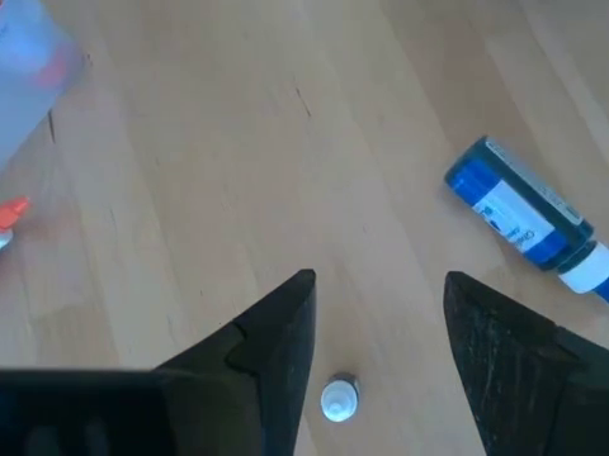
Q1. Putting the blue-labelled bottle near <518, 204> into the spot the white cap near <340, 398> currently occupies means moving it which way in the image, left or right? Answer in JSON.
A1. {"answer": "left"}

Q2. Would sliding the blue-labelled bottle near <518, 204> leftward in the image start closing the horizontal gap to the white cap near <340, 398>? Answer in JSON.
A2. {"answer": "yes"}

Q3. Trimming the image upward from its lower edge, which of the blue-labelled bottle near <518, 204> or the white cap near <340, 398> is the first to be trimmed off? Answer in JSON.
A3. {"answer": "the white cap"}

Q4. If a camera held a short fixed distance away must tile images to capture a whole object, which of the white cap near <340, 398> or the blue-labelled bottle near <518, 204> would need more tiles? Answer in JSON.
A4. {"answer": "the blue-labelled bottle"}

